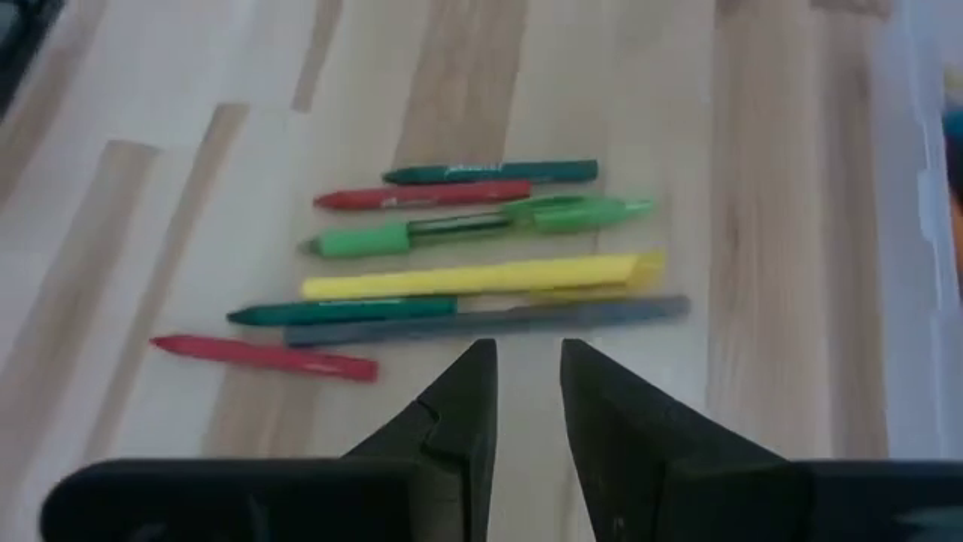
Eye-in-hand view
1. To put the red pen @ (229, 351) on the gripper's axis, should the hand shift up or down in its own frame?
down
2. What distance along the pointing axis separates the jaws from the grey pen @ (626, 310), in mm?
about 72 millimetres
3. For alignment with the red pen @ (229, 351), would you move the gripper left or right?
left
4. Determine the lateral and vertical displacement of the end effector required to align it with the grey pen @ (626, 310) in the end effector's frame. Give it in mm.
right: 43 millimetres and down: 21 millimetres
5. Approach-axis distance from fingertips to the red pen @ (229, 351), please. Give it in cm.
about 6.5 centimetres
